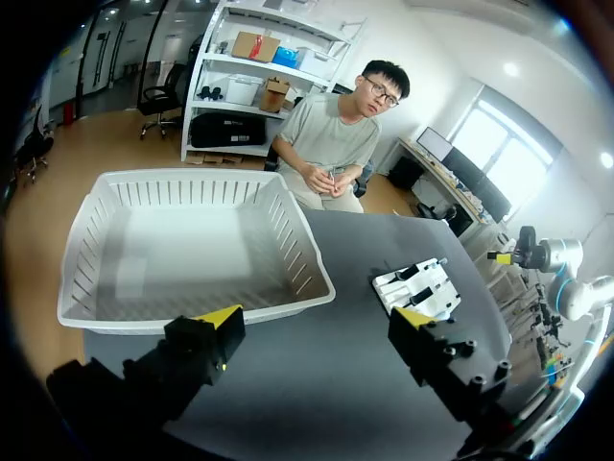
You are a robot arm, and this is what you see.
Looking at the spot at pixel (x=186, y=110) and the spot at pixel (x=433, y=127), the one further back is the spot at pixel (x=433, y=127).
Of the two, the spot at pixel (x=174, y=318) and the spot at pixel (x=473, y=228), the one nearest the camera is the spot at pixel (x=174, y=318).
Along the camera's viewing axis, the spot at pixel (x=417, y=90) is 198 cm out.
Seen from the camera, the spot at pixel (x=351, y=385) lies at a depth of 22 cm.
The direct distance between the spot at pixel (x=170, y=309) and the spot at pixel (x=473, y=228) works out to 251 cm.
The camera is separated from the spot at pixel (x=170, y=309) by 19 cm.
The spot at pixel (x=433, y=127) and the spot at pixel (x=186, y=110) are 331 cm apart.
